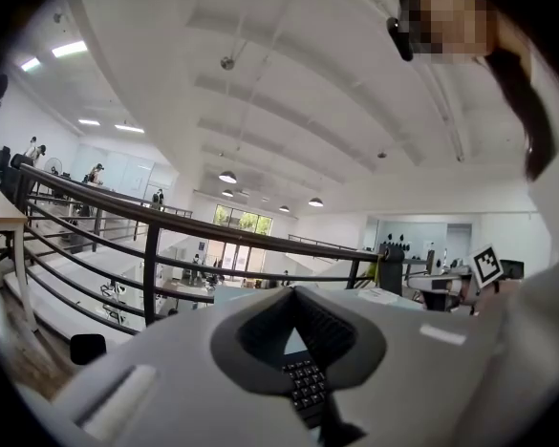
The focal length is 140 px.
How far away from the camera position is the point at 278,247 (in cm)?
81.6

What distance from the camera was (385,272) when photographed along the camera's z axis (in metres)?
1.005

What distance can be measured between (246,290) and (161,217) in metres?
0.528

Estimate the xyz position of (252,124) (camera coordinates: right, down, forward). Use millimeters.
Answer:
(-695, -2472, 3141)

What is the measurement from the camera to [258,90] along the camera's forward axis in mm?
2186

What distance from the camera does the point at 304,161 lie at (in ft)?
13.795

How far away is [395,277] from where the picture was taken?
1026 millimetres

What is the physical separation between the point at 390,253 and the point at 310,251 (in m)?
0.789

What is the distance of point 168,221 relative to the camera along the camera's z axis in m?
0.592

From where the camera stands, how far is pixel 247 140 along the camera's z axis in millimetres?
3620

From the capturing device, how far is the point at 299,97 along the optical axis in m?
2.238

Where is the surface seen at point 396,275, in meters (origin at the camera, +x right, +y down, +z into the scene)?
(1.044, 0.484, 1.039)

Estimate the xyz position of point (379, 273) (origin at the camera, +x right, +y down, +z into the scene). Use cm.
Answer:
(80.9, 41.8, 99.1)

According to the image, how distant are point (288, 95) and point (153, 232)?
3143mm

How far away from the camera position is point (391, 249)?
3.507 feet

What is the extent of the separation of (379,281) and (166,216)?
146.6 cm
